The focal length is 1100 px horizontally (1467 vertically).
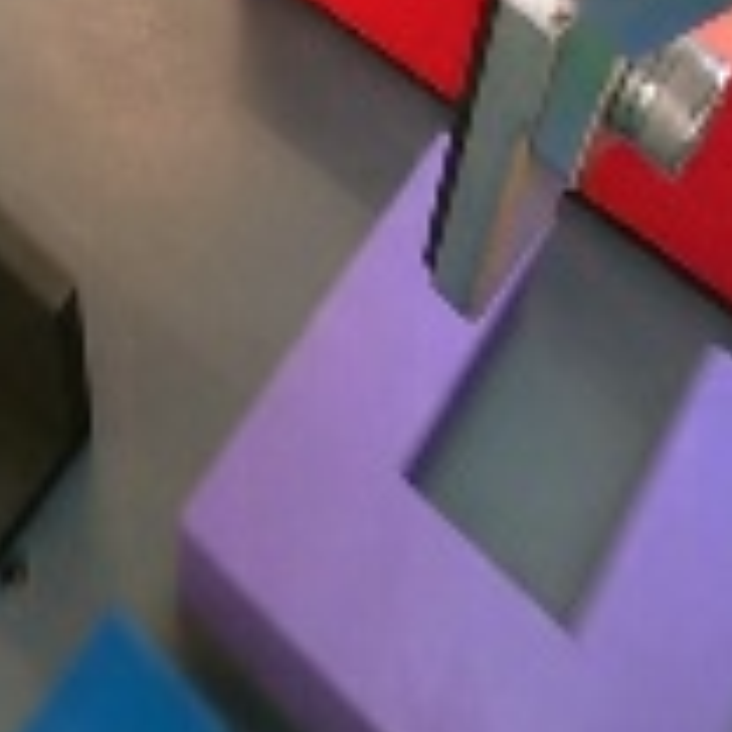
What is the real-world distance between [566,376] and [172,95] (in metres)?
0.118

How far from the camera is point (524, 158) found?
0.129 m

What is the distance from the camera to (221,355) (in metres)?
0.270

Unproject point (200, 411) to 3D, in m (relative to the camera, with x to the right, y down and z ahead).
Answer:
(-0.040, 0.008, 0.264)

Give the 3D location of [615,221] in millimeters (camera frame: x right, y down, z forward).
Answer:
(64, -29, 303)

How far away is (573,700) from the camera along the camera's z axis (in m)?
0.219

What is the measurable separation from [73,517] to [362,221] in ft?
0.314

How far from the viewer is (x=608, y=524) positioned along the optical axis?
0.881ft

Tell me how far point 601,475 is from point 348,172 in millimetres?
86

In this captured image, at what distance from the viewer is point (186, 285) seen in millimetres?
277

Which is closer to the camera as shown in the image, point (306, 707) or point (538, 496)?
point (306, 707)

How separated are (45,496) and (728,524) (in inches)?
5.70

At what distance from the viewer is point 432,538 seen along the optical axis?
227mm

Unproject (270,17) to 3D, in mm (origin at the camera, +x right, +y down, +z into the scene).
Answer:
(-27, -76, 315)

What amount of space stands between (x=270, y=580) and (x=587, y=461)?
0.091 m

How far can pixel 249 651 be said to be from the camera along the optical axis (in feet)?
0.759

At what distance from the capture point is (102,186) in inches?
11.20

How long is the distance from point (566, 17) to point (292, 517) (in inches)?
4.96

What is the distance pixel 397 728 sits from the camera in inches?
8.31
